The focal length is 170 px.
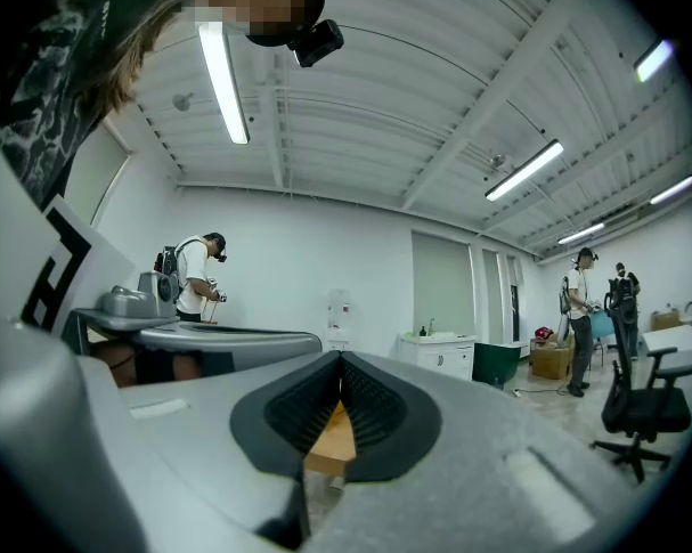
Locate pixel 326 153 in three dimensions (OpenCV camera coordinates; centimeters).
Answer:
(-23.1, -151.3, 181.8)

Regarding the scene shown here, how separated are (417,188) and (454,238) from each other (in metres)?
1.48

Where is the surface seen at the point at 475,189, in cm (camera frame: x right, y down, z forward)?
(198.1, -128.1, 207.7)

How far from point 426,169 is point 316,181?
60.88 inches

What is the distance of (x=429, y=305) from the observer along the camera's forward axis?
259.0 cm

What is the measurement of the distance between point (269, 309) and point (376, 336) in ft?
4.70

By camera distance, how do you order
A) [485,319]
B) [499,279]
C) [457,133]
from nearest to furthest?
[457,133] → [485,319] → [499,279]

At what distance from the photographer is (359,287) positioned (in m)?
2.32

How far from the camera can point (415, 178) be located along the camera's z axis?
2.10 m

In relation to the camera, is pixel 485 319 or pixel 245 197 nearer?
pixel 245 197

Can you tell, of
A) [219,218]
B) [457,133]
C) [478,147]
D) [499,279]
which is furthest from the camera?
[499,279]

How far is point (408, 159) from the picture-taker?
1.80 meters

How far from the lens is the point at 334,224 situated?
2.43 m

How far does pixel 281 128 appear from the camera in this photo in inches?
56.72

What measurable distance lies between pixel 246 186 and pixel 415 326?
3283 millimetres

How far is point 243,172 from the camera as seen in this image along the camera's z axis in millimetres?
2099

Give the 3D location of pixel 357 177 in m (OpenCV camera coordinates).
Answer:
(0.167, -1.392, 2.199)

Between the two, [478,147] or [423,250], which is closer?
[478,147]

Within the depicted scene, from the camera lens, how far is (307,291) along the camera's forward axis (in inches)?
85.70

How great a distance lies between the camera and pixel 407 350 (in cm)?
202.4

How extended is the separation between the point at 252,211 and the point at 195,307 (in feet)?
5.64

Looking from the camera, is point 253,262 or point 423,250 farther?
point 423,250

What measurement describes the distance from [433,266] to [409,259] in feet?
1.81
